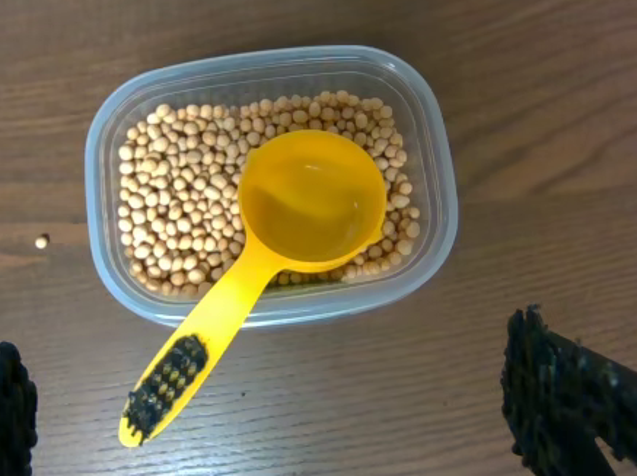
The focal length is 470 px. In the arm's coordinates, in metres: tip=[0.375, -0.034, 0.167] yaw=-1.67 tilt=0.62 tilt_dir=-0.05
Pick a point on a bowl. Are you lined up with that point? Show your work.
Bowl: pixel (242, 77)
Going straight down, the gripper lands at: (263, 333)
Gap right in the image ≈ -0.009 m
Gap up in the image ≈ 0.121 m
Image right, in the arm's axes = (cos(yaw), sin(yaw)) = (cos(-1.67), sin(-1.67)) = (-0.099, -0.995)
Image up, in the arm's axes = (-sin(yaw), cos(yaw)) = (0.995, -0.099)
Move = gap right * image right + gap up * image up = -0.009 * (-0.099, -0.995) + 0.121 * (0.995, -0.099) = (0.121, -0.003) m
New position = tip + move = (0.375, -0.034) + (0.121, -0.003) = (0.496, -0.037) m
Distance to move = sqrt(0.121^2 + (-0.003)^2) = 0.121 m
Lined up (within 0.02 m)? 0.121 >= 0.02, so no
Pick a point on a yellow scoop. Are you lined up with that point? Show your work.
Yellow scoop: pixel (309, 194)
Going straight down, the gripper lands at: (263, 333)
Gap right in the image ≈ 0.022 m
Gap up in the image ≈ 0.066 m
Image right, in the arm's axes = (cos(yaw), sin(yaw)) = (cos(-1.67), sin(-1.67)) = (-0.099, -0.995)
Image up, in the arm's axes = (-sin(yaw), cos(yaw)) = (0.995, -0.099)
Move = gap right * image right + gap up * image up = 0.022 * (-0.099, -0.995) + 0.066 * (0.995, -0.099) = (0.063, -0.028) m
New position = tip + move = (0.375, -0.034) + (0.063, -0.028) = (0.438, -0.062) m
Distance to move = sqrt(0.063^2 + (-0.028)^2) = 0.069 m
Lined up (within 0.02 m)? 0.069 >= 0.02, so no
